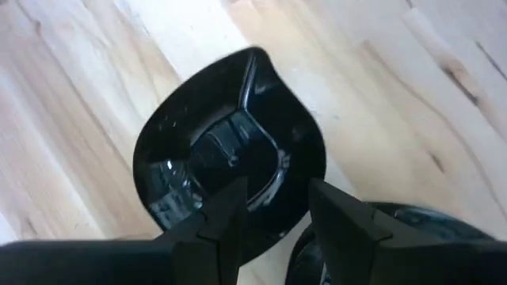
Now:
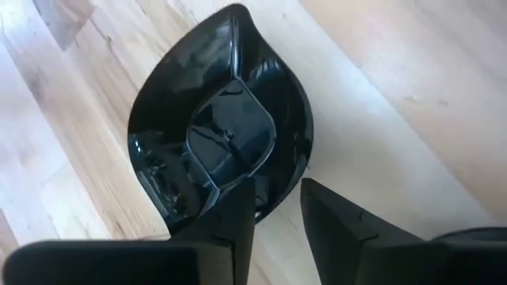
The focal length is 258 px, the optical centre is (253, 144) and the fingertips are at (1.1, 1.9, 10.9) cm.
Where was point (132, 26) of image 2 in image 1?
[69, 16]
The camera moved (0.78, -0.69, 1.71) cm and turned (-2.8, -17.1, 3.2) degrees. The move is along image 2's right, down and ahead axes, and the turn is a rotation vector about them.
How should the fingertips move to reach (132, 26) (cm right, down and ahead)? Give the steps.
Match in image 1: (69, 16)
Lens distortion: small
With the camera's turn undone = (69, 16) rotated by (2.8, 17.1, -3.2) degrees = (159, 28)
Disparity in x = 159 − 132 = 27 px
Pixels from centre = 159 − 253 = -94 px
Depth = (focal length × move right − pixels from centre × move ahead) / disparity = (258 × 0.78 − (-94) × 1.71) / 27 = (201.24 − (-160.74)) / 27 = 361.98 / 27 = 13.4 cm
Right of the camera = (x − centre x) × depth / focal length = (132 − 253) × 13.4 / 258 = -6.3 cm
Down from the camera = (y − centre y) × depth / focal length = (26 − 144) × 13.4 / 258 = -6.1 cm
From the fingertips = (right, down, depth) − fingertips = (-6.3, -6.1, 13.4) − (1.1, 1.9, 10.9) = (-7.4, -8.0, 2.5) cm
Between the fingers? no
